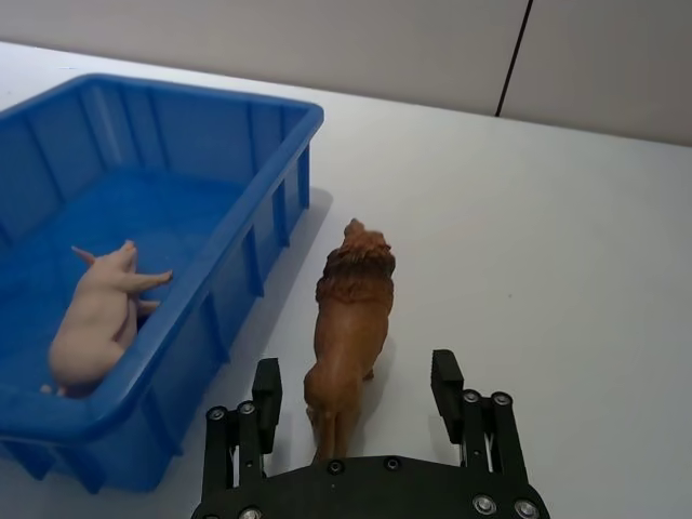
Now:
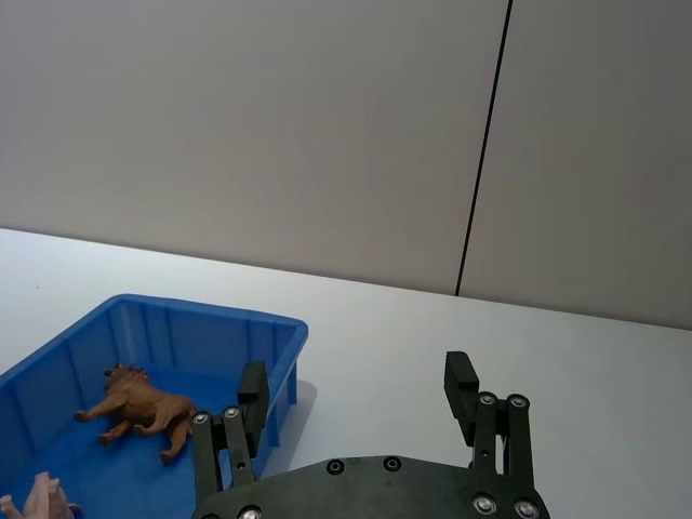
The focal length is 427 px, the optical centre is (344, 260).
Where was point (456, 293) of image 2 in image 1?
[497, 113]
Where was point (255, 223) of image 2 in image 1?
[259, 21]
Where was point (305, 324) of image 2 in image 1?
[319, 107]
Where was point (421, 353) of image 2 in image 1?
[453, 168]
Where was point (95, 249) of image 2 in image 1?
[73, 57]
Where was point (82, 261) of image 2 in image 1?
[59, 68]
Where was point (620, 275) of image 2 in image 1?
out of view
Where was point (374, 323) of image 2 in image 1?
[399, 139]
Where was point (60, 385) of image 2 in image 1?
[25, 167]
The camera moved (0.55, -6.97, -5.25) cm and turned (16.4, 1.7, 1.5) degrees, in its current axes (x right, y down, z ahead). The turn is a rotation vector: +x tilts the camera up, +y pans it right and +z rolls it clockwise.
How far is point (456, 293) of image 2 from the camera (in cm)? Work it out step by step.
Same point in image 1: (497, 113)
Lens distortion: small
With the camera's turn undone = (497, 113) rotated by (-16.4, -1.7, -1.5) degrees = (473, 238)
Parallax in y = 238 - 293 = -55 px
Pixels from centre = 238 - 260 = -22 px
Depth = (focal length × move down - pixels from centre × move ahead) / parallax = (427 × (-6.97) - (-22) × (-5.25)) / (-55) = (-2976.19 - 115.5) / (-55) = -3091.69 / (-55) = 56.2 cm
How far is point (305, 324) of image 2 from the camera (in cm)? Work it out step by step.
Same point in image 1: (319, 107)
Lens distortion: small
With the camera's turn undone = (319, 107) rotated by (-16.4, -1.7, -1.5) degrees = (306, 236)
Parallax in y = 236 - 324 = -88 px
Pixels from centre = 236 - 260 = -24 px
Depth = (focal length × move down - pixels from centre × move ahead) / parallax = (427 × (-6.97) - (-24) × (-5.25)) / (-88) = (-2976.19 - 126) / (-88) = -3102.19 / (-88) = 35.3 cm
